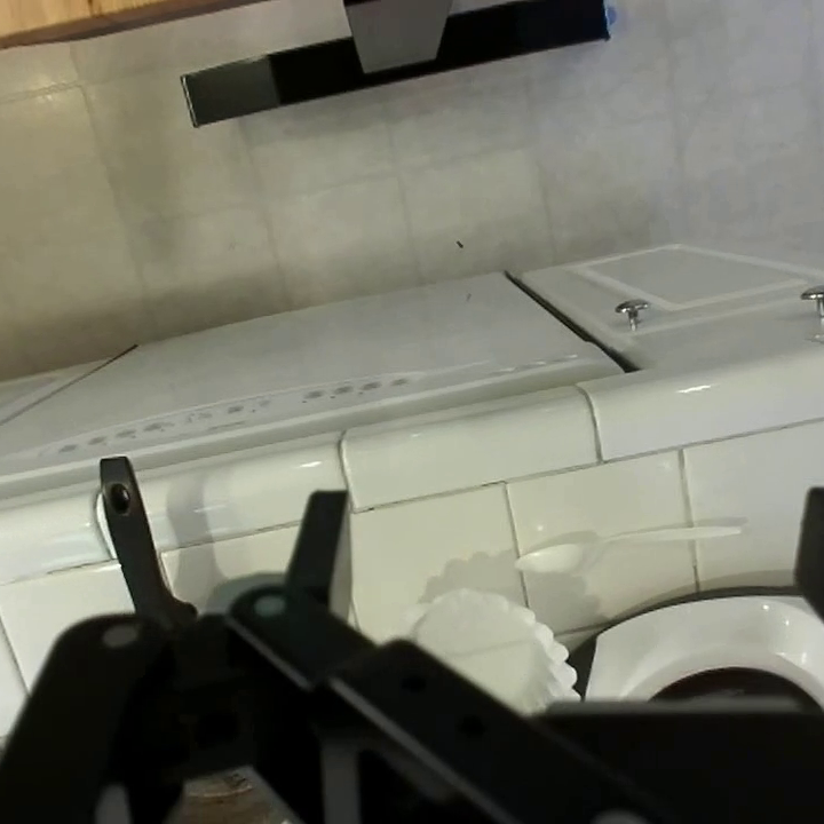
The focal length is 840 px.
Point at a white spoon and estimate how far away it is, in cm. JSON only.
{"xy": [568, 556], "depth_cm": 53.2}
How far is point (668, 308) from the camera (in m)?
0.773
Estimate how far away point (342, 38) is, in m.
1.237
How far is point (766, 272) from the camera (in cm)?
86.2
